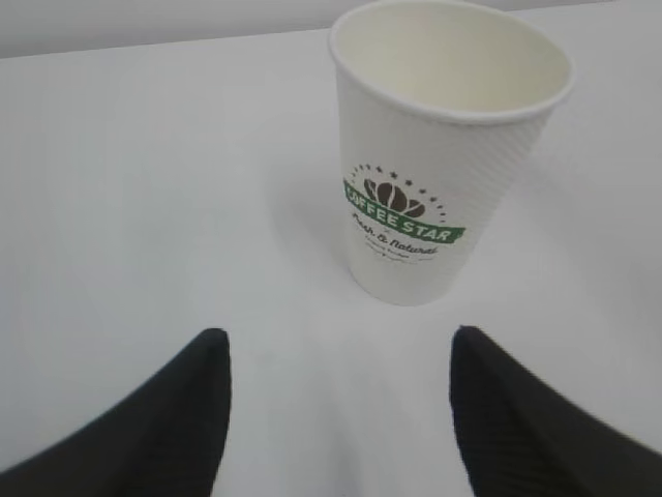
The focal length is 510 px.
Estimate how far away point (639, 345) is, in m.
0.23
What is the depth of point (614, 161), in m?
0.33
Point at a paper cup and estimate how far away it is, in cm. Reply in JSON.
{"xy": [440, 156], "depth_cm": 16.9}
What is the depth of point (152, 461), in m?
0.07
